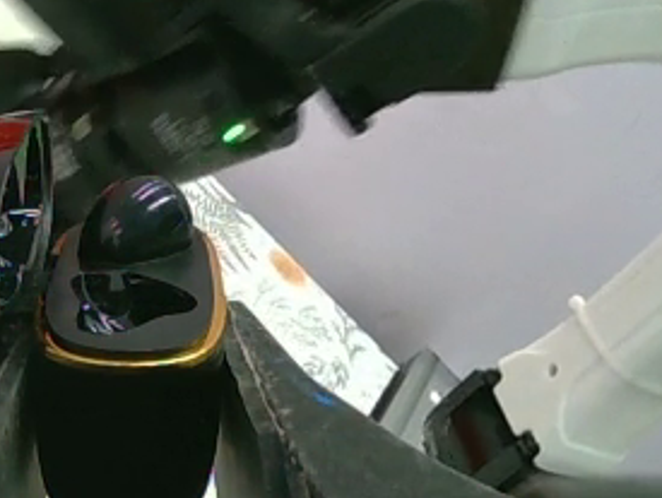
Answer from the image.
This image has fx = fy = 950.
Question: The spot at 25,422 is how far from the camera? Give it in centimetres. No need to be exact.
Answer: 10

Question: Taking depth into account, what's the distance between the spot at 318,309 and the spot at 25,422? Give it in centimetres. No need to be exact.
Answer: 69

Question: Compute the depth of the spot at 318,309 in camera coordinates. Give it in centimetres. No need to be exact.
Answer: 80

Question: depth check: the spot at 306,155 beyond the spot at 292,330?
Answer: yep

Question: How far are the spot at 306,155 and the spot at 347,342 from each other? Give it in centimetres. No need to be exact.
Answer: 18

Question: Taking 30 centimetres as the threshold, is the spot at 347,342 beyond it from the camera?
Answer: yep

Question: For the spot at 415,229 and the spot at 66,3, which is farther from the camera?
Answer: spot at 415,229

